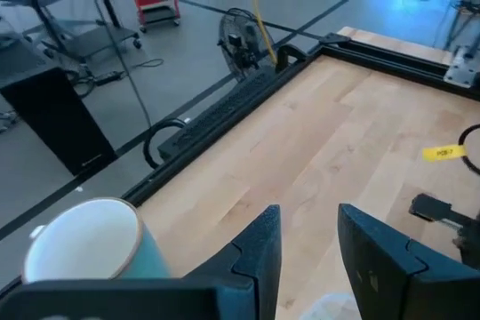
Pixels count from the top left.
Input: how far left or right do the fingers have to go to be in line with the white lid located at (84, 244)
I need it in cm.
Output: Left by 18.3 cm.
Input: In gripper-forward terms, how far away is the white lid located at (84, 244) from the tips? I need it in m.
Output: 0.113 m.
